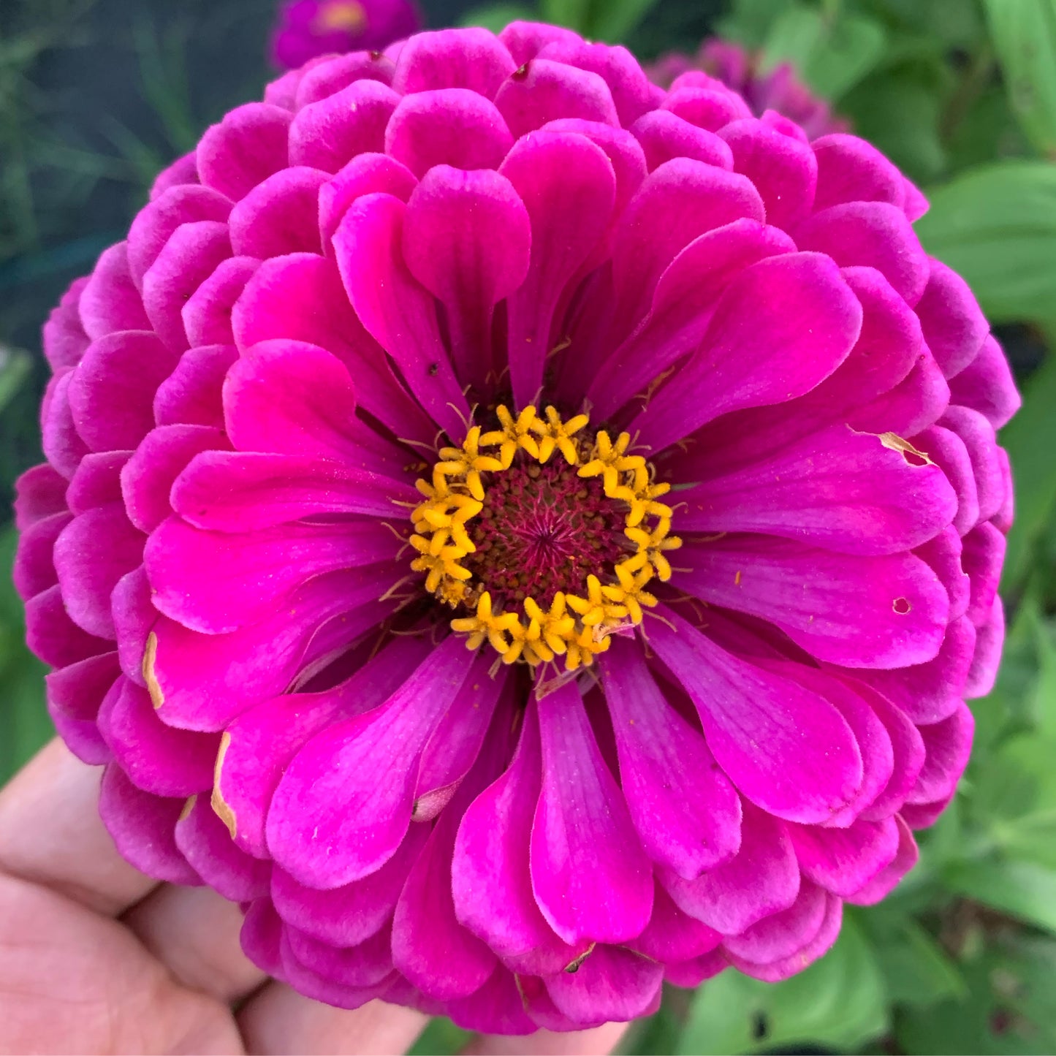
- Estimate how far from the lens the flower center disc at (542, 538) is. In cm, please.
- roughly 15.4 cm
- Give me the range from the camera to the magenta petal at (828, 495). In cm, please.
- roughly 14.4 cm
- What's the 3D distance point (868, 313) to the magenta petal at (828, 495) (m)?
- roughly 0.019 m
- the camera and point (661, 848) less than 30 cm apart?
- yes
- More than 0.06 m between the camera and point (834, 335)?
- yes
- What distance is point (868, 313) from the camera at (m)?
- roughly 0.137 m
